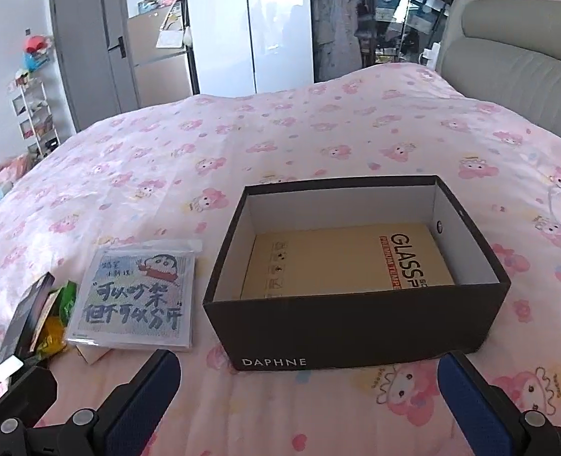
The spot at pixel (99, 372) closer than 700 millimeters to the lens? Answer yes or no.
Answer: yes
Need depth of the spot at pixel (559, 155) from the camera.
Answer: 463 millimeters or so.
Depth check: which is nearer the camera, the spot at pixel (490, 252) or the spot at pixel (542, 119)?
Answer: The closer one is the spot at pixel (490, 252).
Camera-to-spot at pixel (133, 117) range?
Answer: 1241 millimeters or so.
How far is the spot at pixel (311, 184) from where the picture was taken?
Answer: Maybe 460 millimeters.
